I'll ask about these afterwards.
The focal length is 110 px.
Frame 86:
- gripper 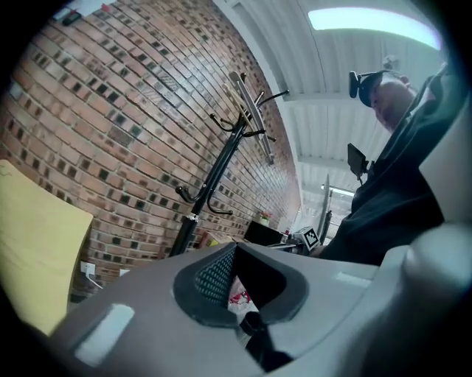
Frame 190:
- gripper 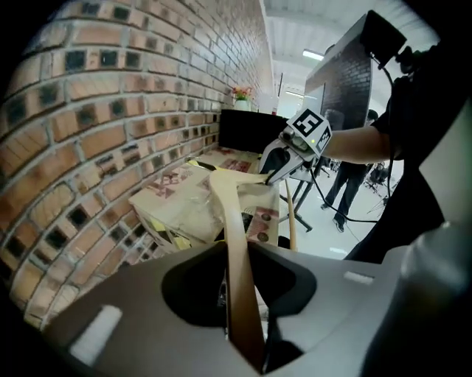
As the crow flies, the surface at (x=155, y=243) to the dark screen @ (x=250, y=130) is 745 mm.
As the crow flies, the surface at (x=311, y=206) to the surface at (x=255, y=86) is 1936 mm.
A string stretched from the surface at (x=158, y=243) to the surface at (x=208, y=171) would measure 359 mm.
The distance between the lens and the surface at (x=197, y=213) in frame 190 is 248 mm.
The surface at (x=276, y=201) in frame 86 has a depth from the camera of 1805 mm.
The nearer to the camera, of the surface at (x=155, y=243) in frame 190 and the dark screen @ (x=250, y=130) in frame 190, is the surface at (x=155, y=243) in frame 190.
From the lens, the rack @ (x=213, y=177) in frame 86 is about 404 mm away.
